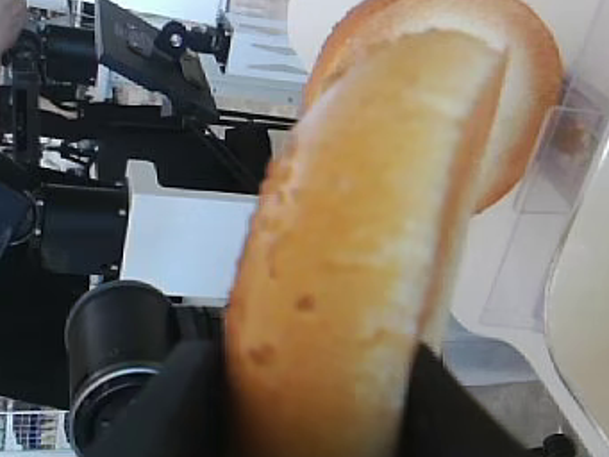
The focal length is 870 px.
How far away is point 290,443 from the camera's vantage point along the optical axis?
0.327 feet

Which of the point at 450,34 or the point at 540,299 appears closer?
the point at 450,34

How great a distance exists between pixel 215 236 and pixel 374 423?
91.0 cm

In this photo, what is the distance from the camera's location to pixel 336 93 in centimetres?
11.2

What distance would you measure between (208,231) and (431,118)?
0.901m

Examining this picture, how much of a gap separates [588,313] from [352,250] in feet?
0.710

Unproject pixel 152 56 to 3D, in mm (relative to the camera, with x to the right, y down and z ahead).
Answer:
(-221, -251, 1265)

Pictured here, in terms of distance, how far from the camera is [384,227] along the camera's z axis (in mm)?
98

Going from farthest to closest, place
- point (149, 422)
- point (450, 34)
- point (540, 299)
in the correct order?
point (540, 299) → point (450, 34) → point (149, 422)

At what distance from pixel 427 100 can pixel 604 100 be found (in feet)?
0.705

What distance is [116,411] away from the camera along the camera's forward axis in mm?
421

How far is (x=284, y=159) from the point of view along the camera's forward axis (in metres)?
0.111

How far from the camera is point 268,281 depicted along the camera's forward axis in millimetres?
102

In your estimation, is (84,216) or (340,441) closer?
(340,441)

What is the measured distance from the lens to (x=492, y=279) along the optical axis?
380mm

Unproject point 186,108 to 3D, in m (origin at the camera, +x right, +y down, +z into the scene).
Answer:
(-0.167, -0.171, 1.235)

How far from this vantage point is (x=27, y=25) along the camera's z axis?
1597 millimetres

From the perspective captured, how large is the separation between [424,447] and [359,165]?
0.107 feet

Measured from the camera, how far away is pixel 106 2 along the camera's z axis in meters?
1.337

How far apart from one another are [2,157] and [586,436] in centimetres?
28.3

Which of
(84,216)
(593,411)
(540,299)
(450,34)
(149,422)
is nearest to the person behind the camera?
(149,422)

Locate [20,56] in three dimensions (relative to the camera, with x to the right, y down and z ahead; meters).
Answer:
(-0.516, -0.313, 1.587)

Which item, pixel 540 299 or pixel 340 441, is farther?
pixel 540 299
